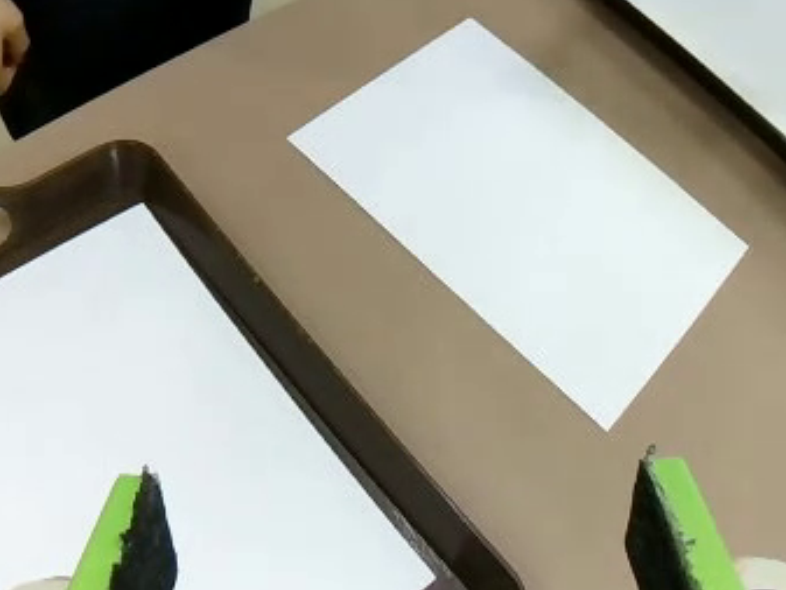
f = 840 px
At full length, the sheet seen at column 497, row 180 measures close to 29.5 cm.
